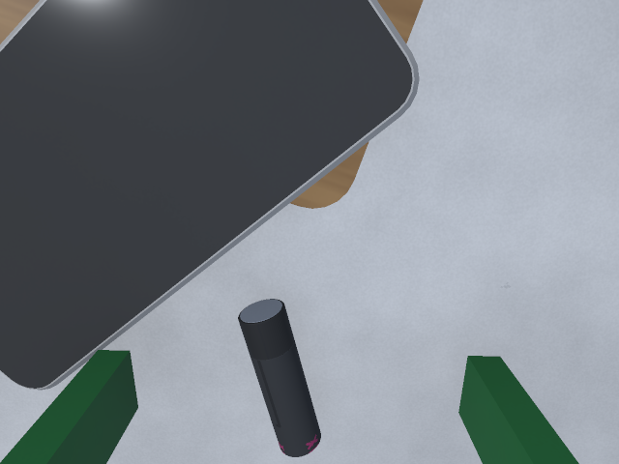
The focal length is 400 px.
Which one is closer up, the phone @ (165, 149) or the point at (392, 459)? the phone @ (165, 149)
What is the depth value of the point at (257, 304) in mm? About 123 millimeters.
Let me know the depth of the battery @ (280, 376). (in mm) I'd say 117 millimeters.
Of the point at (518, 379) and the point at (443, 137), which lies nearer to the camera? The point at (443, 137) is the nearer one.
